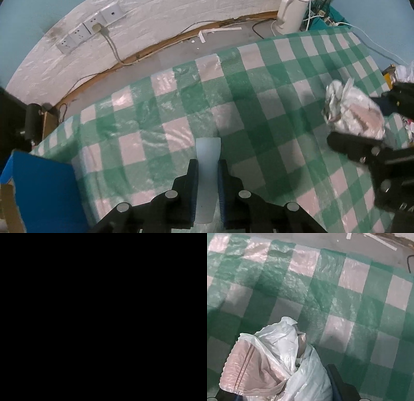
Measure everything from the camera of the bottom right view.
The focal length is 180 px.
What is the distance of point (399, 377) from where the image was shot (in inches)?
7.04

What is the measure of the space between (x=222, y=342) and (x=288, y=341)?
129mm

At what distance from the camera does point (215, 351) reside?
0.592 ft

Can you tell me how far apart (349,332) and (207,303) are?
170 millimetres

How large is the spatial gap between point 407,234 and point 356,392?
0.802 m

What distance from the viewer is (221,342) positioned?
0.604 ft

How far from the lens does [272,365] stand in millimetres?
83

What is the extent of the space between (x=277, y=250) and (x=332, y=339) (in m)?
0.122

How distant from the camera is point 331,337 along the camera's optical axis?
7.49 inches

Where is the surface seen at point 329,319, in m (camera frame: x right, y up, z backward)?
(0.021, -0.003, -0.194)

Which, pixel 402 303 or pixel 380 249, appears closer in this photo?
pixel 402 303

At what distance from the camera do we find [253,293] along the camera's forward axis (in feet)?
0.653

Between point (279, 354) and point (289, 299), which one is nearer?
point (279, 354)

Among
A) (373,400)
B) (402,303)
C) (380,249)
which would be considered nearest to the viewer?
(373,400)

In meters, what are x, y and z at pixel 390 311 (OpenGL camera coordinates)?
(0.093, 0.007, -0.196)

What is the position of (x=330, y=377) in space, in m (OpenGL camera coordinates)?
(0.012, -0.035, -0.099)

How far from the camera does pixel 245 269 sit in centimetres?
20.3

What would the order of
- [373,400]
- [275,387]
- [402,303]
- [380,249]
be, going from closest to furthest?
[275,387] → [373,400] → [402,303] → [380,249]

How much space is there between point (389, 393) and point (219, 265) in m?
0.258

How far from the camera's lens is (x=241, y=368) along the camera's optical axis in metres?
0.081

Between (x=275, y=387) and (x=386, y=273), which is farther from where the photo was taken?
(x=386, y=273)

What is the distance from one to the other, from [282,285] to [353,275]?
0.083 metres

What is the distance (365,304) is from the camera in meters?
0.197
